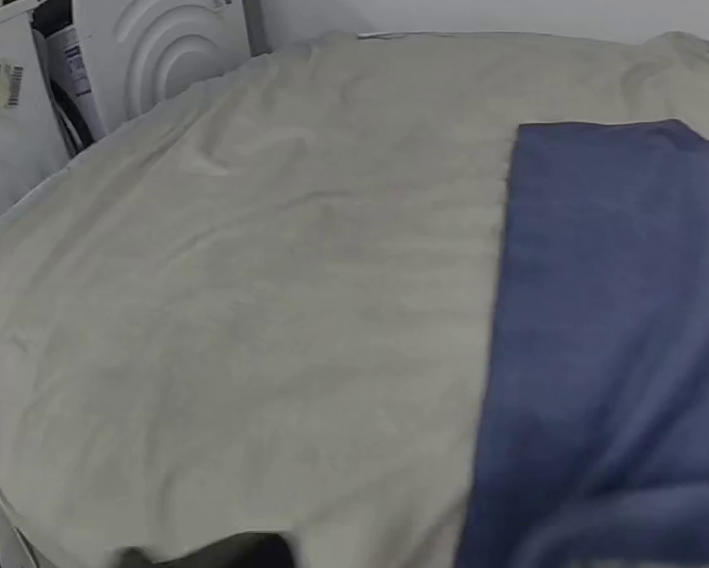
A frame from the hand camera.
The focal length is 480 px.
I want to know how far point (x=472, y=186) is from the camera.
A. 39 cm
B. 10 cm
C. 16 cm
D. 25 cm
A

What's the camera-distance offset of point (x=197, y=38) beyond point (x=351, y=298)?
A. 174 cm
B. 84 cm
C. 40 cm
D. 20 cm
B

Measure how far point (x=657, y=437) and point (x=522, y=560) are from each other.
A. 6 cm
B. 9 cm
B

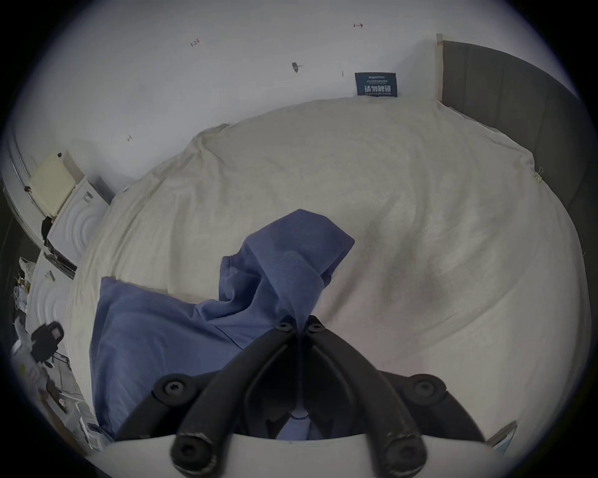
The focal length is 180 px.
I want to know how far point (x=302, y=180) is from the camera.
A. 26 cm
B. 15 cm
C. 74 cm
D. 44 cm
A

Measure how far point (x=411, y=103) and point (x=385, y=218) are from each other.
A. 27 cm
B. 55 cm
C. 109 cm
B

